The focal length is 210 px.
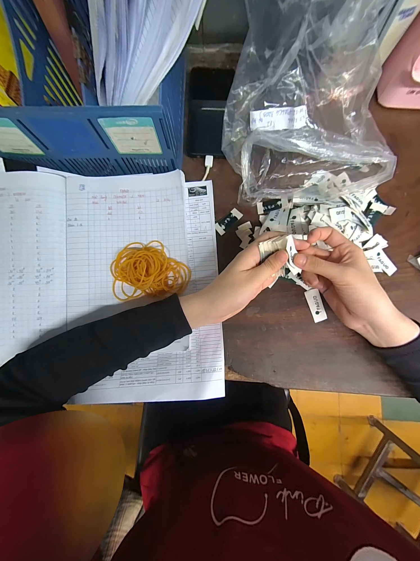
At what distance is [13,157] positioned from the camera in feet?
0.920

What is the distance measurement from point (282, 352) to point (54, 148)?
0.410m

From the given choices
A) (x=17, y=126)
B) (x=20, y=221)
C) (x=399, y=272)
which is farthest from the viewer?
(x=399, y=272)

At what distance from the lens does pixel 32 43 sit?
228 mm

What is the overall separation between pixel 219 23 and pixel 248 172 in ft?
0.990

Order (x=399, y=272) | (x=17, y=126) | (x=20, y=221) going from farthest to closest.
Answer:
1. (x=399, y=272)
2. (x=20, y=221)
3. (x=17, y=126)

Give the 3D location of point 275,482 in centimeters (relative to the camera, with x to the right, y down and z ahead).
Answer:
(7.7, 23.6, 24.0)

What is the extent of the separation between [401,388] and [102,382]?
0.404 meters

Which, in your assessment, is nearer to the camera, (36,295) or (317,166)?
(36,295)

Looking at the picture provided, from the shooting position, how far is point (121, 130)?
23.6cm

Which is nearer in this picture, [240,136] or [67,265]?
[67,265]

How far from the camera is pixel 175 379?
10.23 inches

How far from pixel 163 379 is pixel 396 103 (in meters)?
0.553

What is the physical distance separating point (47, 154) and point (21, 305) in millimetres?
202

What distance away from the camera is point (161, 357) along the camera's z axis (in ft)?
0.900

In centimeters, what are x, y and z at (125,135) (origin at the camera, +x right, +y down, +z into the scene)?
(-9.9, -17.1, 24.2)

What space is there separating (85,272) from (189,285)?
14.5 cm

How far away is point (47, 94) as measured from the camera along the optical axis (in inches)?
9.79

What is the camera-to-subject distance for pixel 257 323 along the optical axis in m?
0.305

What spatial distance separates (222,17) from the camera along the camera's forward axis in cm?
35.8

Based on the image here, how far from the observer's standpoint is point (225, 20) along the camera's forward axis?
1.182 feet

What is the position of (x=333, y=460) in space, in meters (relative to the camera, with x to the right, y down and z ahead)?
(0.549, 0.798, 0.909)

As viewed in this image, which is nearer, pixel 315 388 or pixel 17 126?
pixel 17 126
